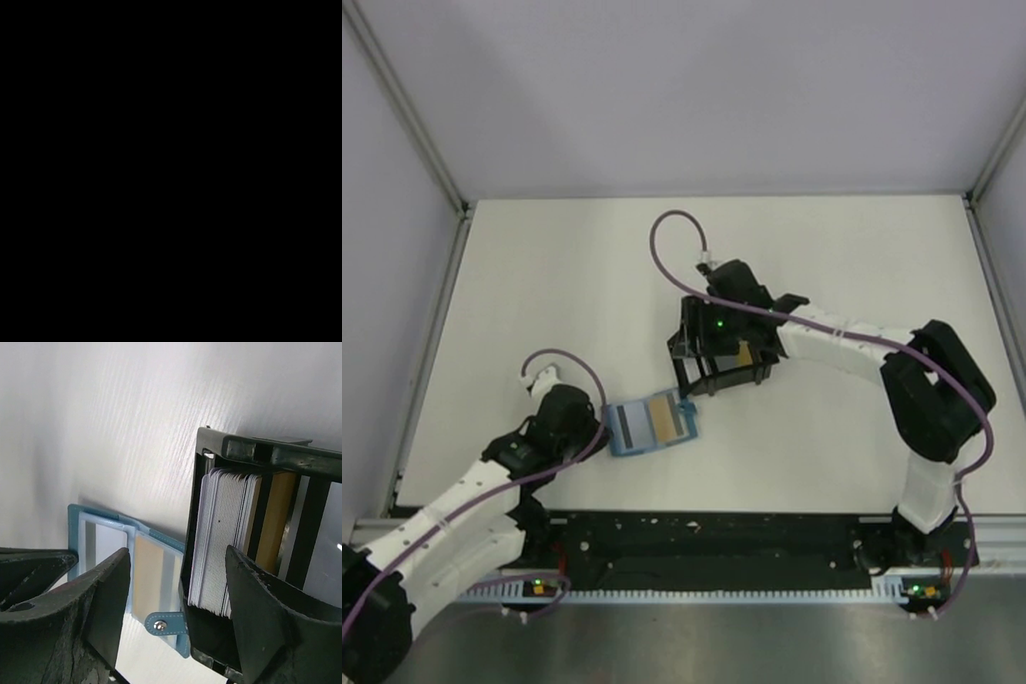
Looking at the image, does the black tray located at [300, 457] sit to the right of the end effector? (yes/no) -> yes
To center the gripper on the card holder located at [158, 564], go left or right? -> left
After going 2.8 cm forward, am I still short of the card holder located at [158, 564]? (yes/no) -> yes
